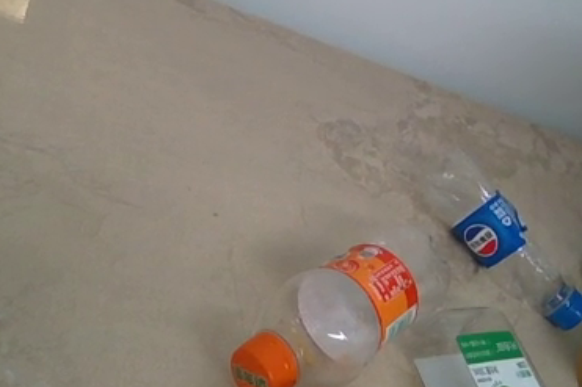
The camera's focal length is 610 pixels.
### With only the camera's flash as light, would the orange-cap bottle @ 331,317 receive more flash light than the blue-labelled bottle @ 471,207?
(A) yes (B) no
(A) yes

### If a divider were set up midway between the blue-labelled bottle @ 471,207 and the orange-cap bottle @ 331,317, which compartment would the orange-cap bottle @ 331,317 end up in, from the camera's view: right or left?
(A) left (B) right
(A) left

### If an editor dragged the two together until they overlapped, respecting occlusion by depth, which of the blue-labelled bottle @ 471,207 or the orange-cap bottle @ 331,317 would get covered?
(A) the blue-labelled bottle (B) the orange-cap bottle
(A) the blue-labelled bottle

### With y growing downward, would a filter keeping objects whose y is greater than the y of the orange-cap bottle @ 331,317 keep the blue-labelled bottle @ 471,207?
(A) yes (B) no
(B) no

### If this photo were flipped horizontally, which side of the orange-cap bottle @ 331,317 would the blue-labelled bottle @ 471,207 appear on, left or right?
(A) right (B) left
(B) left

